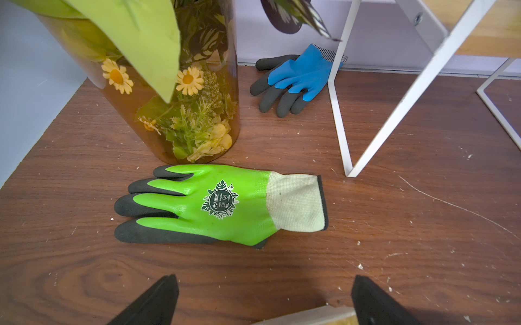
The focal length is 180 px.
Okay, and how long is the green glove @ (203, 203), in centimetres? 24.0 cm
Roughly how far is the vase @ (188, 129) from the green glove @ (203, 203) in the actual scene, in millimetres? 81 mm
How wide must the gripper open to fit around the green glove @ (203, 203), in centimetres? 8.8 cm
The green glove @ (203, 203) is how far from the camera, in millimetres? 212 mm
